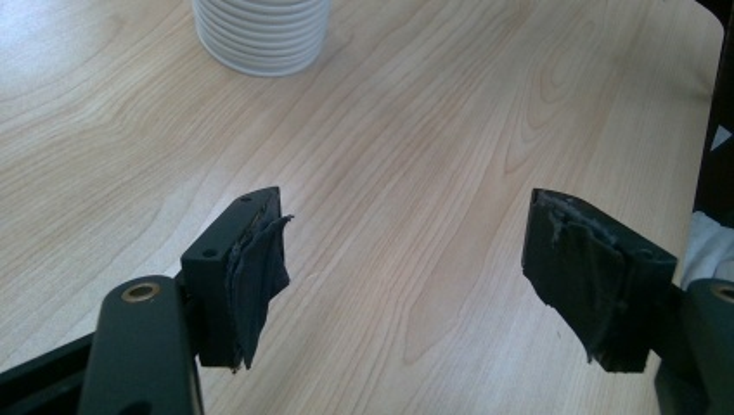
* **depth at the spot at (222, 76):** 7.9 inches
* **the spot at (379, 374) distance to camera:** 6.3 inches
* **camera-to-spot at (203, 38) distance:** 7.9 inches
